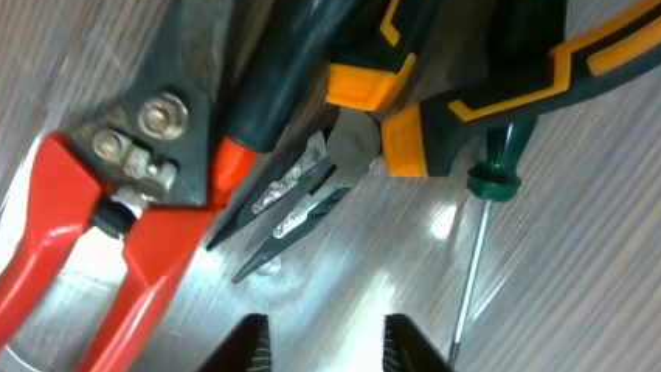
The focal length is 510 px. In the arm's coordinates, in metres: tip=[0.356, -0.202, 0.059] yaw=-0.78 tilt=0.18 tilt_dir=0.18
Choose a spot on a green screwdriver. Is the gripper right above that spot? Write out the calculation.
Green screwdriver: at (532, 2)
Where the gripper would land: (309, 208)
Gap right in the picture ≈ 0.060 m
Gap up in the picture ≈ 0.061 m
Picture right, in the arm's axes = (cos(yaw), sin(yaw)) = (cos(-0.78), sin(-0.78)) = (0.711, -0.703)
Picture up, in the arm's axes = (-sin(yaw), cos(yaw)) = (0.703, 0.711)
Move = gap right × picture right + gap up × picture up = 0.060 × (0.711, -0.703) + 0.061 × (0.703, 0.711) = (0.086, 0.001) m
New position = tip + move = (0.356, -0.202) + (0.086, 0.001) = (0.442, -0.201) m
Length of the move = √(0.086² + 0.001²) = 0.086 m
Lined up (within 0.02 m)? 0.086 ≥ 0.02, so no
